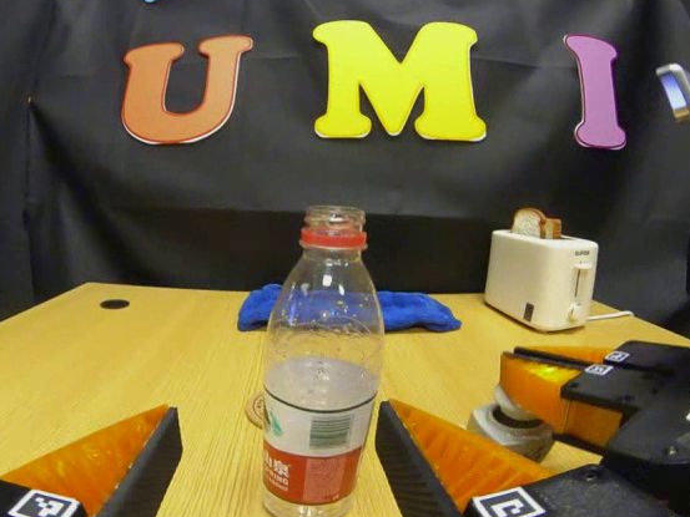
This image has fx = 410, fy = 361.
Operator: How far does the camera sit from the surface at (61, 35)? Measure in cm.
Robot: 64.0 cm
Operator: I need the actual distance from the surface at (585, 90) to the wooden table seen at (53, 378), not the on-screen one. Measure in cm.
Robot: 106.4 cm
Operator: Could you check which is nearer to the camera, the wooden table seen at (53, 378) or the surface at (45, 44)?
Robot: the wooden table seen at (53, 378)
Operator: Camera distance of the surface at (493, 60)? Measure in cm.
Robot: 69.0 cm
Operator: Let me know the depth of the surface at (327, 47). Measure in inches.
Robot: 27.2 in
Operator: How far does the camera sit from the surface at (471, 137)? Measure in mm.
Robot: 718 mm
